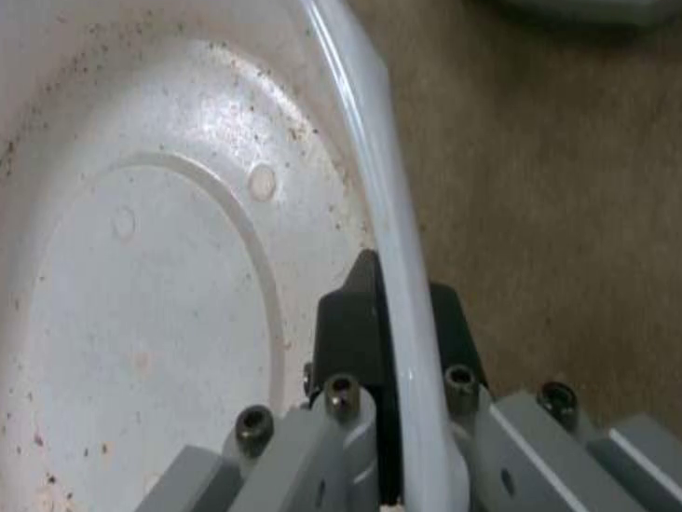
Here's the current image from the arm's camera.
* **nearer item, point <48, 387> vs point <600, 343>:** point <48, 387>
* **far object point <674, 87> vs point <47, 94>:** point <674, 87>
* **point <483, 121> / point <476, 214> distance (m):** 0.104
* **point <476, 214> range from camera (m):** 0.681
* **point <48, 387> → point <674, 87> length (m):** 0.690
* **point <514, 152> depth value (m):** 0.652
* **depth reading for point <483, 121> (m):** 0.668
